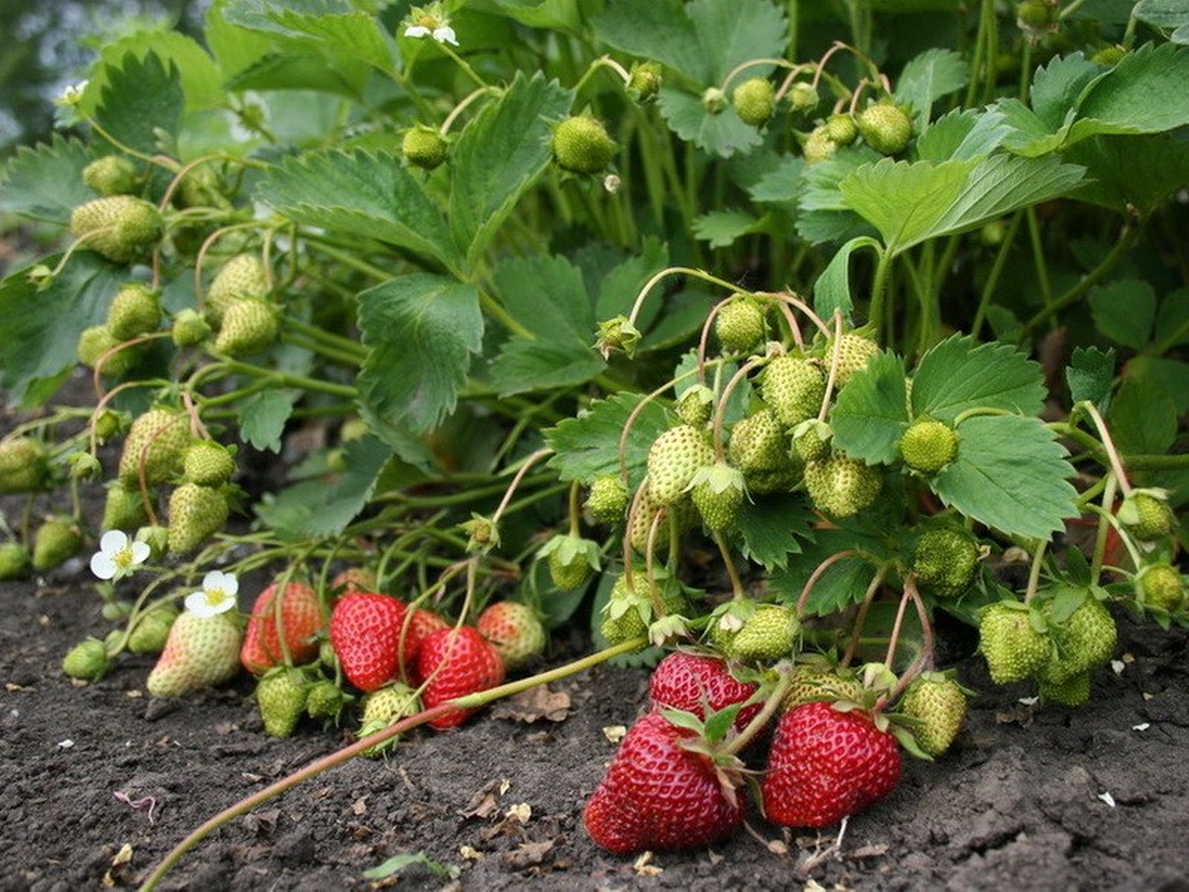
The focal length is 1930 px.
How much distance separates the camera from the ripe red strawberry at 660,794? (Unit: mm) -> 467 millimetres
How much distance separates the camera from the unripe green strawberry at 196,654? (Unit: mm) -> 577 millimetres
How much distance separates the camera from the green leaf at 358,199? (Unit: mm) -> 551 millimetres
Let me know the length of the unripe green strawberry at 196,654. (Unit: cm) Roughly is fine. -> 3 centimetres
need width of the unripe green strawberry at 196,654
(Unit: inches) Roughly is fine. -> 1 inch
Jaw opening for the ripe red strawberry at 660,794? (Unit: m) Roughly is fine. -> 0.04 metres
